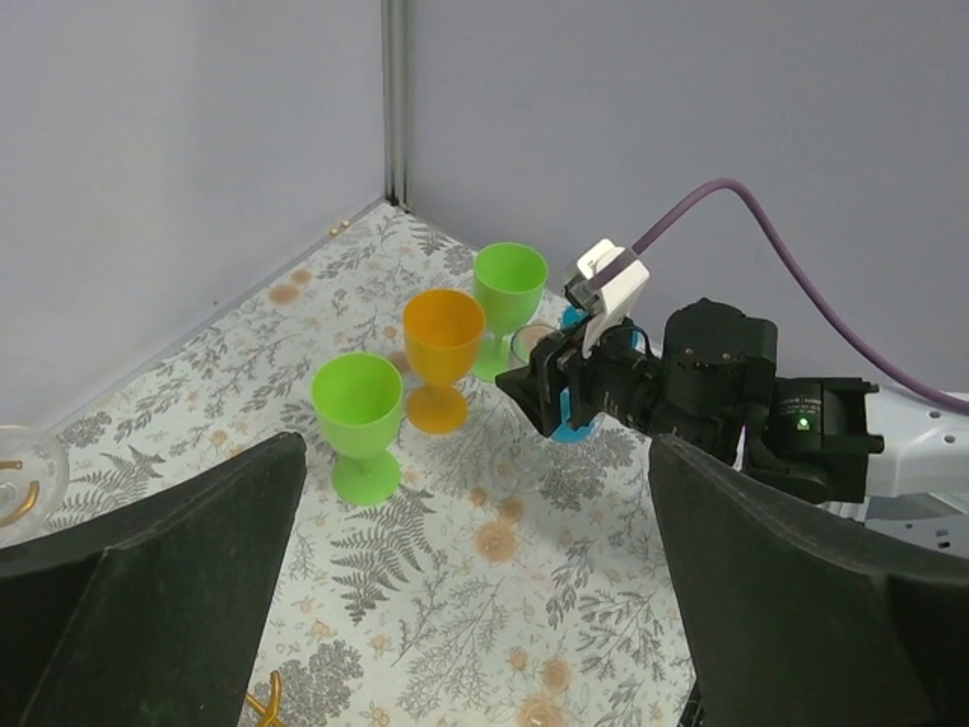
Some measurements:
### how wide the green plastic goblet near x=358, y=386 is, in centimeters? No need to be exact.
It measures about 7 cm.

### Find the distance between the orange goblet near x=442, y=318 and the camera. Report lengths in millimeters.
The depth is 646 mm.

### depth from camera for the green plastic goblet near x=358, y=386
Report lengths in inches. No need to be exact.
Somewhere near 23 in.

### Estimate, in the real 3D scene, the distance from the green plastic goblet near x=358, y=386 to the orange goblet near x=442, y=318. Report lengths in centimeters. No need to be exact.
Around 12 cm, point to point.

